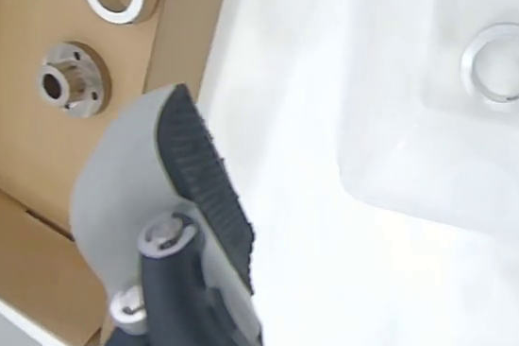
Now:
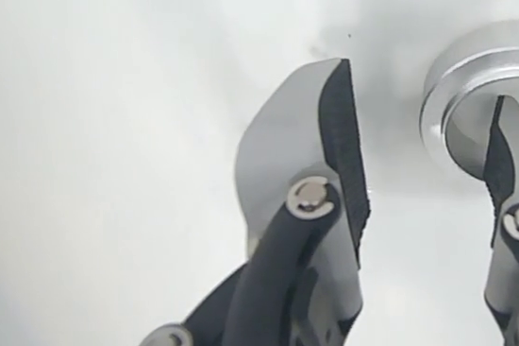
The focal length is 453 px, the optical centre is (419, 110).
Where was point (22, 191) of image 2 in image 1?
[277, 86]
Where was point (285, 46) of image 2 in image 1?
[484, 20]
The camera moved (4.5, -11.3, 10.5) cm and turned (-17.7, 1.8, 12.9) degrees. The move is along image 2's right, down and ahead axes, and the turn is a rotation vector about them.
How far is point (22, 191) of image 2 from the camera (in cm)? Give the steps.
Same point in image 1: (277, 86)
Lens distortion: too large to triangulate
Estimated depth: about 17.1 cm
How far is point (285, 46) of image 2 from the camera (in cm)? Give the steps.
Same point in image 1: (484, 20)
Lens distortion: small
With the camera's turn undone = (484, 20) rotated by (17.7, -1.8, -12.9) degrees = (435, -151)
Shift in y = -151 - 46 = -197 px
Pixels from centre = -151 - 110 = -261 px
Depth = (focal length * move down - pixels from centre * move ahead) / shift = (453 * (-11.3) - (-261) * 10.5) / (-197) = (-5118.9 - (-2740.5)) / (-197) = -2378.4 / (-197) = 12.1 cm
